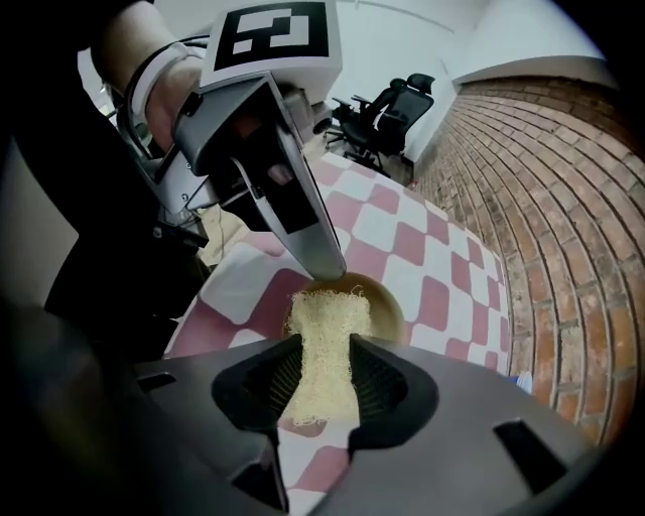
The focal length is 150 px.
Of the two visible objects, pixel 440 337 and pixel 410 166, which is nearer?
pixel 440 337

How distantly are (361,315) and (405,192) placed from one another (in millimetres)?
337

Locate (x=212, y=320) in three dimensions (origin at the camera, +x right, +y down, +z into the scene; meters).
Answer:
(-0.137, 0.074, 0.150)

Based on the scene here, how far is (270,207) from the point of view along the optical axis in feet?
0.261

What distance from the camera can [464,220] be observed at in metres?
0.571

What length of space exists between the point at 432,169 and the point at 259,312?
182.7 cm

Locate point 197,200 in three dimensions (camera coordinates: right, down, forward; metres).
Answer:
(-0.091, -0.042, 0.084)

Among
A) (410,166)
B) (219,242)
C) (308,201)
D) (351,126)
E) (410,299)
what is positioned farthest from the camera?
(410,166)

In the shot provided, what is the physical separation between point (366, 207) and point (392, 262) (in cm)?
11.7

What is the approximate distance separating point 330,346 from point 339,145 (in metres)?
2.379

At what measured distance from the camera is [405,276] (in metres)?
0.222

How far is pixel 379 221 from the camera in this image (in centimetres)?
26.3

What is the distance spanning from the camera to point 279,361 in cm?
7.1

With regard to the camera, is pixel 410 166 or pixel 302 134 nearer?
pixel 302 134

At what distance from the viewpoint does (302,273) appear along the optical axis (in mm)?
197

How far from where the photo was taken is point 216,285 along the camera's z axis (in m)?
0.168

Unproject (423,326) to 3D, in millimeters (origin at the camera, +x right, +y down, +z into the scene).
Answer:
(145, 98, 191)

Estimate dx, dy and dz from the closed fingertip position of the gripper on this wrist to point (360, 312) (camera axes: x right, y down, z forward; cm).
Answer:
(3.5, -1.0, 1.1)

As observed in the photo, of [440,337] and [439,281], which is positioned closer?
[440,337]

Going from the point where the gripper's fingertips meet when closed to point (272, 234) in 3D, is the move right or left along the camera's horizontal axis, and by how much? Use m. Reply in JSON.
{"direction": "left", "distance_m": 0.072}

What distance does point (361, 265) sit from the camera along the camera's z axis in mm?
216

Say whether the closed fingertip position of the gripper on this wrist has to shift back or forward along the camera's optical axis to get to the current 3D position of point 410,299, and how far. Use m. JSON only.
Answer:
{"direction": "forward", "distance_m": 0.099}

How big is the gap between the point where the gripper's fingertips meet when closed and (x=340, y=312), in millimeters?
23

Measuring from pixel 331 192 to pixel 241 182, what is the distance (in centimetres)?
19.2

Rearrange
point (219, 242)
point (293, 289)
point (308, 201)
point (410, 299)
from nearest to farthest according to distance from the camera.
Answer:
point (308, 201) → point (293, 289) → point (410, 299) → point (219, 242)

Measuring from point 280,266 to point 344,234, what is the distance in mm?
110

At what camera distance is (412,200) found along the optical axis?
1.042ft
